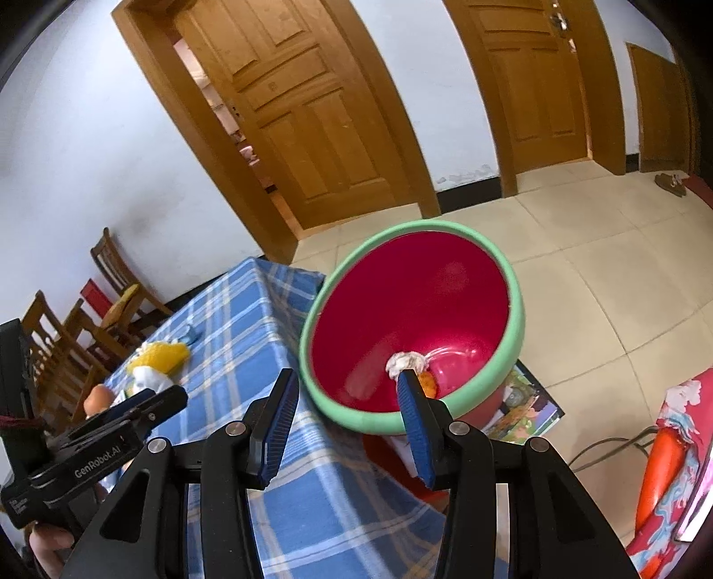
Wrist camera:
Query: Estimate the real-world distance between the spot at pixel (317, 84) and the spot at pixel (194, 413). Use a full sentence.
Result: The 3D distance between the spot at pixel (317, 84) and the spot at pixel (194, 413) comes to 1466 millimetres.
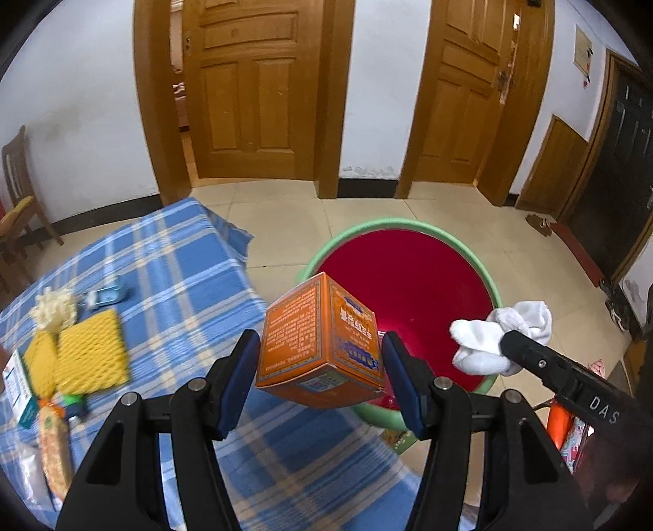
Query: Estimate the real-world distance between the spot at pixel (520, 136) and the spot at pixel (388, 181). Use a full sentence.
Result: The 3D distance between the spot at pixel (520, 136) and the spot at pixel (388, 181) comes to 1069 millimetres.
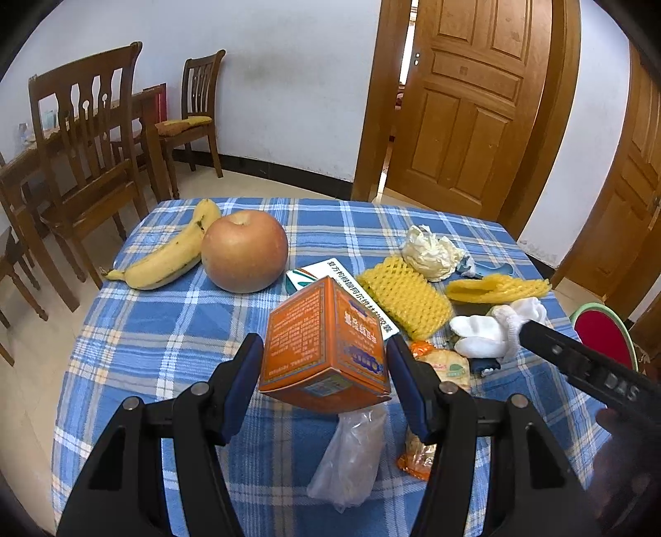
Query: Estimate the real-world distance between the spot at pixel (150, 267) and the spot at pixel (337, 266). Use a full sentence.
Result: The 3D distance between the spot at pixel (150, 267) and the spot at pixel (337, 266) comes to 169 millimetres.
